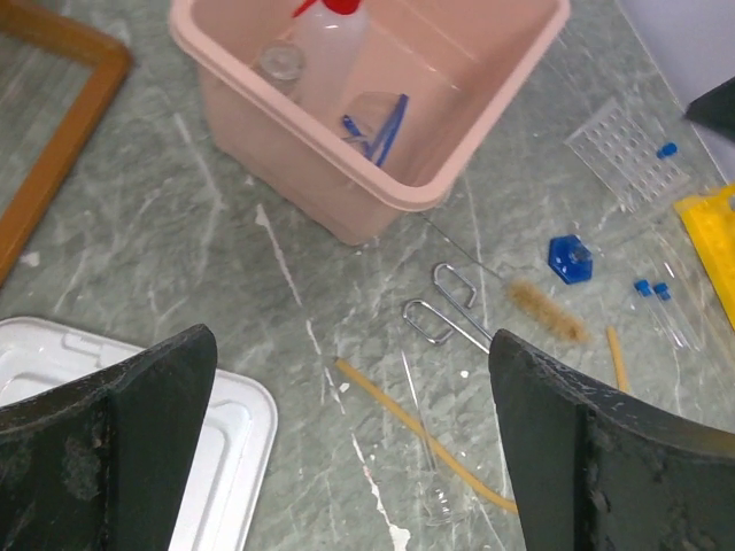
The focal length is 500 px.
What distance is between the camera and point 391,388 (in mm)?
421

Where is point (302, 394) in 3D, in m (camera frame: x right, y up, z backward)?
(-0.052, -0.096, -0.398)

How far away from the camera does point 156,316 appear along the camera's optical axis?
385 mm

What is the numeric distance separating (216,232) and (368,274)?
0.14 m

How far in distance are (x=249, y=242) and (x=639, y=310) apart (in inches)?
16.29

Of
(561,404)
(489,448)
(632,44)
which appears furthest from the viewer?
(632,44)

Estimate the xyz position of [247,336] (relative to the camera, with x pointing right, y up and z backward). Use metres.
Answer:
(-0.097, -0.050, -0.400)

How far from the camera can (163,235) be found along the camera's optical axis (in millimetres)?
407

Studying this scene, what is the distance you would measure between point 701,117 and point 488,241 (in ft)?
0.72

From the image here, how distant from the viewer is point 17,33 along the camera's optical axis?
16.41 inches

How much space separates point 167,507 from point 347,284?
330mm

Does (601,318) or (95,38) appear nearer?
(95,38)

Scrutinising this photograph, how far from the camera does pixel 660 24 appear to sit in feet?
2.37

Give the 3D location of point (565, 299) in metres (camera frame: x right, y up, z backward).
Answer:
(0.204, -0.024, -0.507)

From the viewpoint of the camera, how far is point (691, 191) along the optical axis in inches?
24.55

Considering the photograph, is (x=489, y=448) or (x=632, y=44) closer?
(x=489, y=448)

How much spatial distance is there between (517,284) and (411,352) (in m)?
0.14

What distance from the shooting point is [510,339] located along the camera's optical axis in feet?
0.43

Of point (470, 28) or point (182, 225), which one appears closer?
point (182, 225)

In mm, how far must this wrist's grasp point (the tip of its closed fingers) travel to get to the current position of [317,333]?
273

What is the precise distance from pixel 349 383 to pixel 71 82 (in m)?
0.35

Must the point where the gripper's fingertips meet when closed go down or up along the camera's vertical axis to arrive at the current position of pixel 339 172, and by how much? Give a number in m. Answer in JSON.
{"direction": "up", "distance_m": 0.087}

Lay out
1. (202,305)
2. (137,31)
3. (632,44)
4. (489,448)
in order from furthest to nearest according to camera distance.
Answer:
(632,44), (137,31), (489,448), (202,305)

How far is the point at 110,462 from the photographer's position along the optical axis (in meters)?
0.09

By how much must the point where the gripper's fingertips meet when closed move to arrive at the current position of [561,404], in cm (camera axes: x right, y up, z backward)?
(4.1, -0.6, 5.7)

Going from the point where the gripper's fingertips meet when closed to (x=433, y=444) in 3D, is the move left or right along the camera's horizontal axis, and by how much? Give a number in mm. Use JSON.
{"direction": "right", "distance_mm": 60}

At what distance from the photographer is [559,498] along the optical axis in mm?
92
